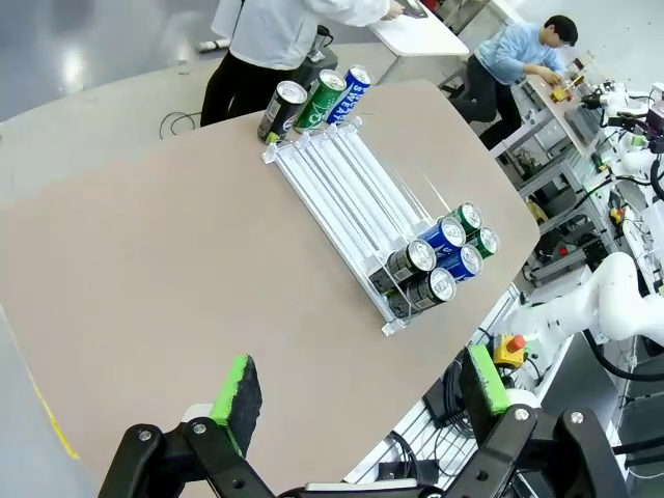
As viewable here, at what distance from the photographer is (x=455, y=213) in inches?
24.66

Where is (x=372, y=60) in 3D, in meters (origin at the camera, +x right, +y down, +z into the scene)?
(0.326, -1.507, 2.664)

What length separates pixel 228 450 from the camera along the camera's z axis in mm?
92

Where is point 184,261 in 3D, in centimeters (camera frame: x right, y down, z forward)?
(-20.9, 1.2, 50.7)

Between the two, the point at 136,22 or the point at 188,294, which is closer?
the point at 188,294

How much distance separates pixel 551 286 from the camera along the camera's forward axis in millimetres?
2260

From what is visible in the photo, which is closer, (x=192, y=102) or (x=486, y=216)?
(x=486, y=216)

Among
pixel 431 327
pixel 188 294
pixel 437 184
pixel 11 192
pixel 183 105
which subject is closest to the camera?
pixel 188 294

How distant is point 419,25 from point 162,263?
135.4 cm

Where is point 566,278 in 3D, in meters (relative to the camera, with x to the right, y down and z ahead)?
(1.563, 0.166, 2.152)

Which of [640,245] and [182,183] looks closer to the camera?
[182,183]

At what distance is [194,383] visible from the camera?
17.75 inches

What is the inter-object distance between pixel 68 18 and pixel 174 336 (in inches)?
91.70

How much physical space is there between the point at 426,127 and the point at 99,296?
84.5 centimetres

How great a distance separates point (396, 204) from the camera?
0.74 m

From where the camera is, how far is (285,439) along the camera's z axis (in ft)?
1.56

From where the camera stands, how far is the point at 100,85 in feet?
4.92

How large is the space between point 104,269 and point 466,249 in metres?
0.54

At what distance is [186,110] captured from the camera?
168.5 cm

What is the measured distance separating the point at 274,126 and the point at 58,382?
514 millimetres

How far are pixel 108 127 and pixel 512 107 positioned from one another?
2.45m

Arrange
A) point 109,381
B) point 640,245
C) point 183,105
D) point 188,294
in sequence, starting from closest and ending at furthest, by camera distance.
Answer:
1. point 109,381
2. point 188,294
3. point 183,105
4. point 640,245

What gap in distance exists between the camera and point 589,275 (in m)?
1.97
